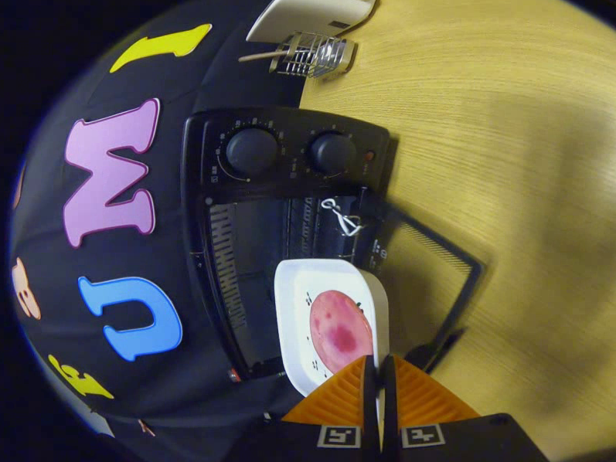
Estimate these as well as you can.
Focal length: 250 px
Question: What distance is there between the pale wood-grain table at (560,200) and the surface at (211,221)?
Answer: 24.5 centimeters.

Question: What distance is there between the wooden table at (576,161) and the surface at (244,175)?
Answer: 21.8 centimeters.

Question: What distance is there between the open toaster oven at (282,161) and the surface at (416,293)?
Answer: 18.3 centimeters.

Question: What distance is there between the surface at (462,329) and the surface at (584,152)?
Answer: 19.5 centimeters.

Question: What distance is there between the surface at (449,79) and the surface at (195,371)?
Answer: 103.8 centimeters.

